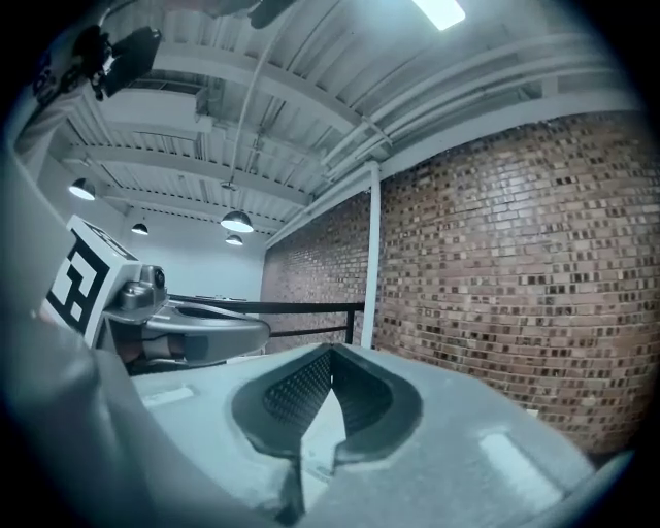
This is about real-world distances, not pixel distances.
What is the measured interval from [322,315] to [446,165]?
2246 mm

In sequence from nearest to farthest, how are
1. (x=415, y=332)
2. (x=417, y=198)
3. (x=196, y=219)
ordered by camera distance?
1. (x=415, y=332)
2. (x=417, y=198)
3. (x=196, y=219)

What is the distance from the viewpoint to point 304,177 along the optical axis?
2494mm

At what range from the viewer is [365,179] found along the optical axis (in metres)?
1.827

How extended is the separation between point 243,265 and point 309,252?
142.92 inches

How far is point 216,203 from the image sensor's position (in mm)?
3349

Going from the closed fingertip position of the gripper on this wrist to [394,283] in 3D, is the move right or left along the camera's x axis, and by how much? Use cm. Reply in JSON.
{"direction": "right", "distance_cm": 56.2}

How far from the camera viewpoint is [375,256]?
1382 millimetres

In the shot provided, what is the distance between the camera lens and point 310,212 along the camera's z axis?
289.0cm

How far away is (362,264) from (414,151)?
1.339 metres

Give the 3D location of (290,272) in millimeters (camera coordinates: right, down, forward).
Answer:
(-938, 161, 3390)

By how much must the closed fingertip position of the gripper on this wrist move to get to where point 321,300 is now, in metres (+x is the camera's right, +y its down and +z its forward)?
(-0.160, 0.460, 2.139)

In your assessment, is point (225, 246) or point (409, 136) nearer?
point (409, 136)

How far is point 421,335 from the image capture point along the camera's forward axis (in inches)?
41.95

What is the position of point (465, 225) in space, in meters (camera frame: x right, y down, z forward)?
(0.958, -0.290, 0.912)

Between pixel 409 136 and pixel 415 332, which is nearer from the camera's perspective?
pixel 415 332

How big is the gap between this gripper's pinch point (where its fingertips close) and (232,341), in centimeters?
7.0

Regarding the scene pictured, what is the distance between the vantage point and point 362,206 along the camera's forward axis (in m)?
1.832

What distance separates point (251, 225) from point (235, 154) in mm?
996

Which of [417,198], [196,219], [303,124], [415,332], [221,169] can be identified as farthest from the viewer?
[196,219]

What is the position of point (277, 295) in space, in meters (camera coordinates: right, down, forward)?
(-1.406, 0.771, 3.860)

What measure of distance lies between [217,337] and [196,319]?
2.3 cm

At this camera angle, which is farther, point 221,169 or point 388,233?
point 221,169

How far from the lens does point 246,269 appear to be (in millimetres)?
5188

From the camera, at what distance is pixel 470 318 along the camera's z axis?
31.76 inches

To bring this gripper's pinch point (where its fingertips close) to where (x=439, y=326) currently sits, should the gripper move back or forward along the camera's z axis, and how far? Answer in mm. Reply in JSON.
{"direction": "forward", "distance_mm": 862}

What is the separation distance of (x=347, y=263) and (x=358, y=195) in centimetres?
90.2
